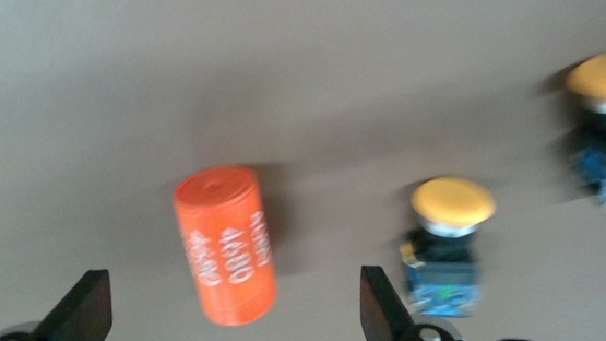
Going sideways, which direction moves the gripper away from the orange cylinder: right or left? right
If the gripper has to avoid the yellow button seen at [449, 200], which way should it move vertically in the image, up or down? down
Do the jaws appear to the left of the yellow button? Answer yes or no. yes
